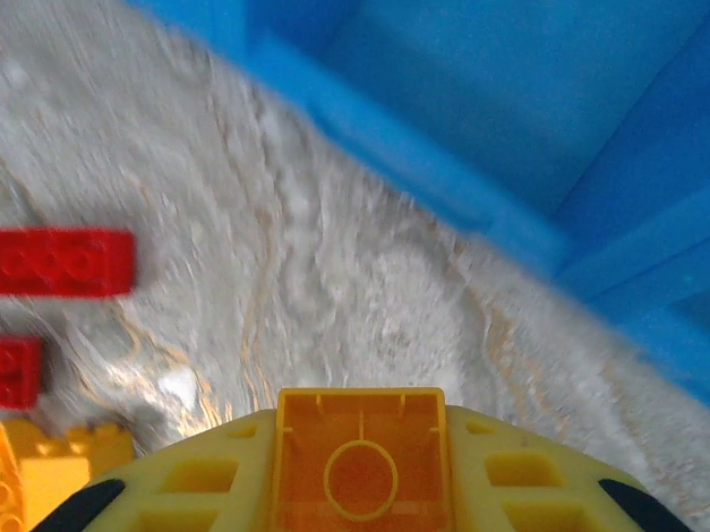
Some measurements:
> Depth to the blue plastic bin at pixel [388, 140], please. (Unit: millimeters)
about 149 millimeters
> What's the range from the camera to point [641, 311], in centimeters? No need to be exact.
about 13 centimeters
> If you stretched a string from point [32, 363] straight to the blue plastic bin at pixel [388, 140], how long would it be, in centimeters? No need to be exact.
about 20 centimeters
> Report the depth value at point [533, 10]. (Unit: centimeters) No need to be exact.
about 19 centimeters
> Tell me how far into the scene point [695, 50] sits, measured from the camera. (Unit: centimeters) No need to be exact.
about 17 centimeters
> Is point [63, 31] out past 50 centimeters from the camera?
no
